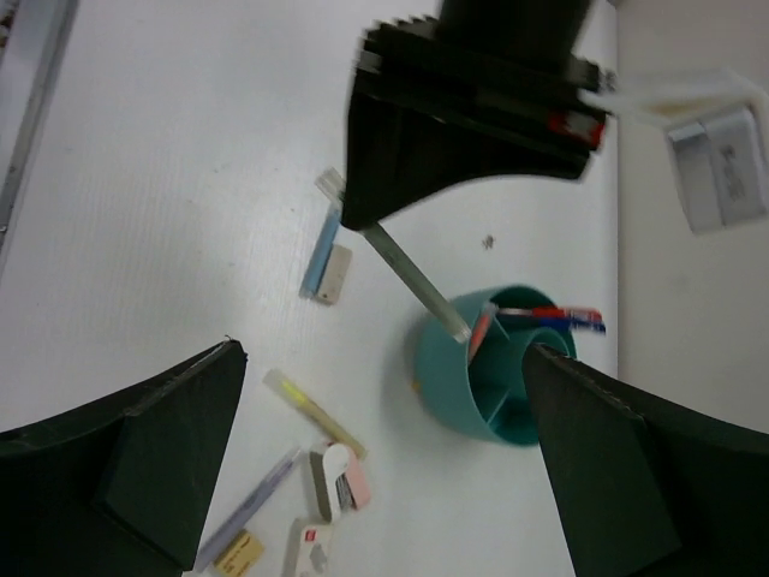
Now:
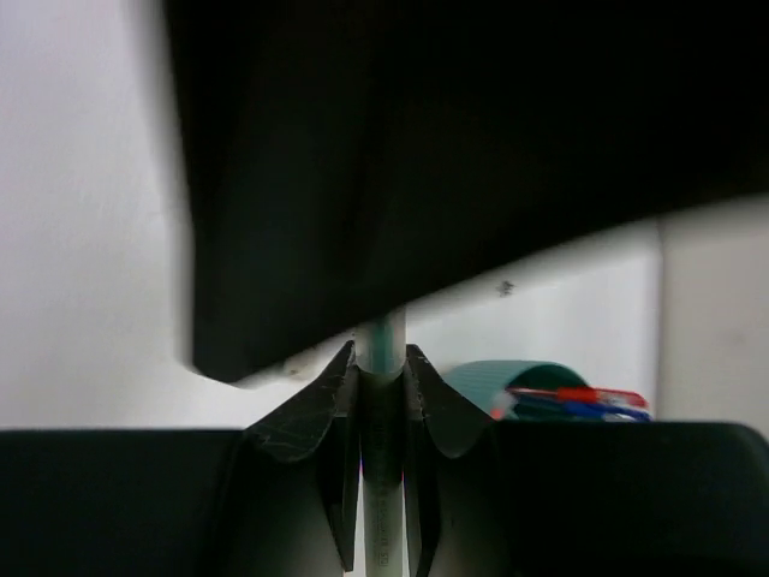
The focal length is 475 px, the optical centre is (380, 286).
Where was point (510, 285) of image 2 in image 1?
[492, 239]
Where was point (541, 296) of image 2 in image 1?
[515, 248]
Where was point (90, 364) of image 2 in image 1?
[168, 286]
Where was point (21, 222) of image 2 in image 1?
[114, 177]
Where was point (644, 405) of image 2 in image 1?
[599, 316]
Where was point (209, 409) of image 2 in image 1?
[257, 325]
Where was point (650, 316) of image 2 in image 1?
[610, 269]
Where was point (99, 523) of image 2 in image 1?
on the gripper
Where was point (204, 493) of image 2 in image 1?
on the gripper
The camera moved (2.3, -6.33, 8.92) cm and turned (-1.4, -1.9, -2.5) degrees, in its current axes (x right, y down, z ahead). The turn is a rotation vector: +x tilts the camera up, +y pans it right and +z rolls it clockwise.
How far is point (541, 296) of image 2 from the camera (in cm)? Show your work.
In image 1: (515, 248)
Lens distortion: small
Corrected for the turn = (515, 248) rotated by (1.4, 1.9, 2.5) degrees = (534, 242)
Shift in y = 242 − 296 = -54 px
Pixels from centre = 242 − 286 = -44 px
Depth = (focal length × move down − pixels from centre × move ahead) ÷ shift = (475 × (-6.33) − (-44) × 8.92) ÷ (-54) = (-3006.75 − (-392.48)) ÷ (-54) = -2614.27 ÷ (-54) = 48.4 cm
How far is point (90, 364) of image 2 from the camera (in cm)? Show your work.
In image 1: (168, 286)
Lens distortion: small
Corrected for the turn = (168, 286) rotated by (1.4, 1.9, 2.5) degrees = (187, 266)
Shift in y = 266 − 364 = -98 px
Pixels from centre = 266 − 286 = -20 px
Depth = (focal length × move down − pixels from centre × move ahead) ÷ shift = (475 × (-6.33) − (-20) × 8.92) ÷ (-98) = (-3006.75 − (-178.4)) ÷ (-98) = -2828.35 ÷ (-98) = 28.9 cm
